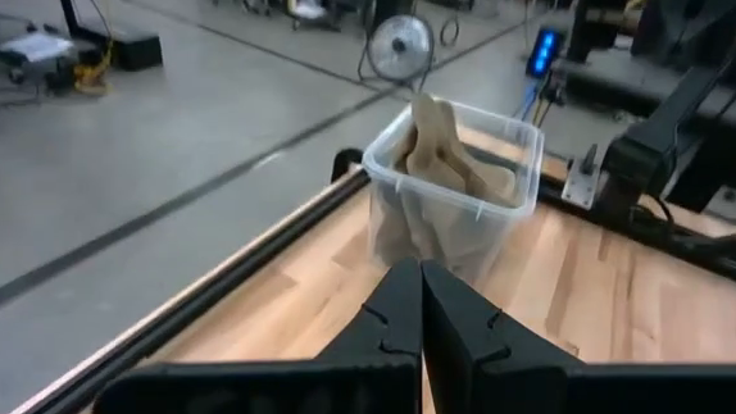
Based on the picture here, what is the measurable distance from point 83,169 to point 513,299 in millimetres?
2125

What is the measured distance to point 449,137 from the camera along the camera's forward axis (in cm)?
47.1

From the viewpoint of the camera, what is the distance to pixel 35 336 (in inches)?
51.06

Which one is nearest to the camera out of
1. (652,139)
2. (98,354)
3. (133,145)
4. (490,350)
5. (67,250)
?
(490,350)

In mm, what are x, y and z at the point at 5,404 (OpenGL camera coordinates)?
(-955, -522, -1137)

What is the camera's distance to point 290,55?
11.935 ft

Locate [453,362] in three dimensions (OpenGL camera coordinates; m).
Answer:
(0.015, -0.027, -0.073)

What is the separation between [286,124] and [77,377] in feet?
7.721

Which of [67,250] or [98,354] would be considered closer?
[98,354]

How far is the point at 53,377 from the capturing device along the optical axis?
3.956 feet

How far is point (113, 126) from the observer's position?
7.612ft

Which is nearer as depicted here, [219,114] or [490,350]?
[490,350]

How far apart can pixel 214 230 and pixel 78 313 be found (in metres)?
0.552

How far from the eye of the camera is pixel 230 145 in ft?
7.655

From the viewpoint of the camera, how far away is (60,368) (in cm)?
122.9

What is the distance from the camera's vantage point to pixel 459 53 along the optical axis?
4.380m

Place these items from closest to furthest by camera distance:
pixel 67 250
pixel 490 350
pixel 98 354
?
pixel 490 350 < pixel 98 354 < pixel 67 250

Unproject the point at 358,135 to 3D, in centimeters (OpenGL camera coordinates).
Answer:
(-5.8, 45.1, -262.0)

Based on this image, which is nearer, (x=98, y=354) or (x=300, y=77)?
(x=98, y=354)

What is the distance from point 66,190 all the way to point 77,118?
68.1 cm

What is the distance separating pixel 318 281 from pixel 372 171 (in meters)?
0.153

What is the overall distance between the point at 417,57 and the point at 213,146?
1.645 metres

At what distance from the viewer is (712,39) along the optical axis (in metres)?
0.332
